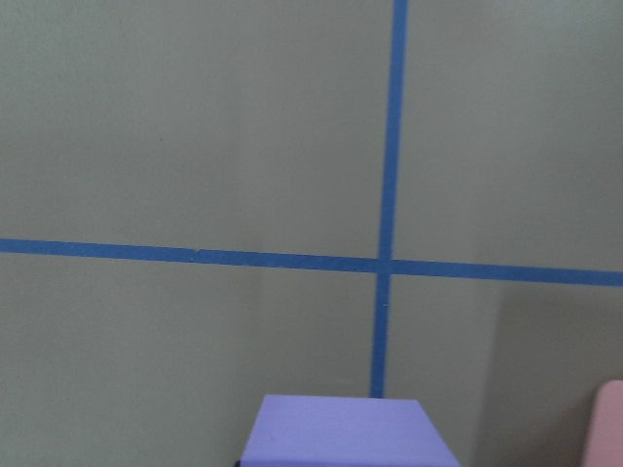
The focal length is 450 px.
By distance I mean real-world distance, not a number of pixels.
distance from pixel column 1, row 145 to pixel column 251, row 191: 7.5 in
depth to pixel column 251, row 191: 12.6 in
pixel column 64, row 91 observed depth: 13.1 in
